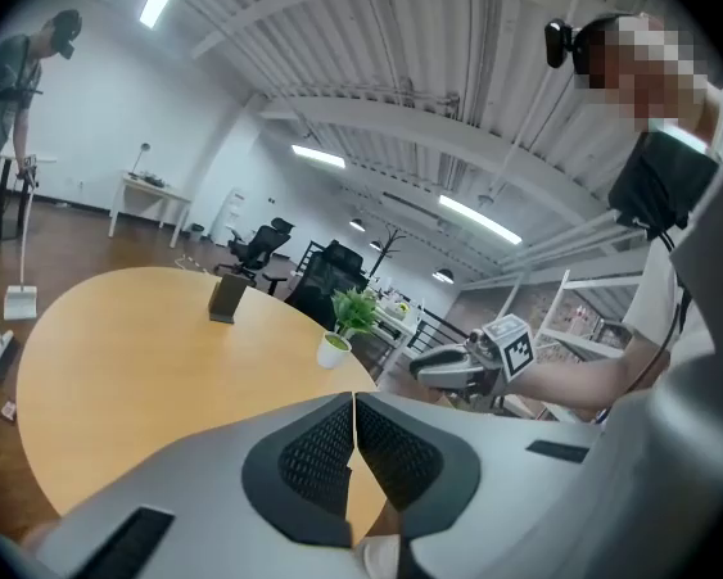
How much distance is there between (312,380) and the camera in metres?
0.548

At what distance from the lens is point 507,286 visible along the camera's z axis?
3.774 metres

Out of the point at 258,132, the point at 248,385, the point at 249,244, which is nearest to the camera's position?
the point at 248,385

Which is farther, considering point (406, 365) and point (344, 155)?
point (344, 155)

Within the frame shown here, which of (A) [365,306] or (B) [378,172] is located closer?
(A) [365,306]

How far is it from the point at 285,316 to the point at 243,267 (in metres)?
2.296

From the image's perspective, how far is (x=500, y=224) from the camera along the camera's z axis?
7.149ft

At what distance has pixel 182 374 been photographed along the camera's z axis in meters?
0.303

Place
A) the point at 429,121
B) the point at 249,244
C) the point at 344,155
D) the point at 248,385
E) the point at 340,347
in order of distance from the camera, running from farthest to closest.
the point at 344,155 → the point at 249,244 → the point at 429,121 → the point at 340,347 → the point at 248,385

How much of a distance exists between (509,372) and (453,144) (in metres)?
2.310

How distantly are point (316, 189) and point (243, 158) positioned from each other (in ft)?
7.551

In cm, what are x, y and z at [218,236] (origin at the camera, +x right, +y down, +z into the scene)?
(-289.8, -108.9, 334.1)

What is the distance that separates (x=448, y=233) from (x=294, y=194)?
4.153 meters

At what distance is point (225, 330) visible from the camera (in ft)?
1.679

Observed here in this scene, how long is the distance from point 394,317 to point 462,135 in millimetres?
2207

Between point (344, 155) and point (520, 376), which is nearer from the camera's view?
point (520, 376)

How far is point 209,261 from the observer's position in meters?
2.535

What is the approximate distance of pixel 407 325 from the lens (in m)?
2.251

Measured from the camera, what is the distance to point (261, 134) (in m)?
3.117

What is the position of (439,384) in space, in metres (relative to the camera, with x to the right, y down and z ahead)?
(0.122, 0.146, 0.270)

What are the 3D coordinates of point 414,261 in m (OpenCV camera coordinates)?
(1.413, -0.762, 5.090)

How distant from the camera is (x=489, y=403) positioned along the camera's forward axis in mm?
259

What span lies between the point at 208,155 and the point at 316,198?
115.83 inches
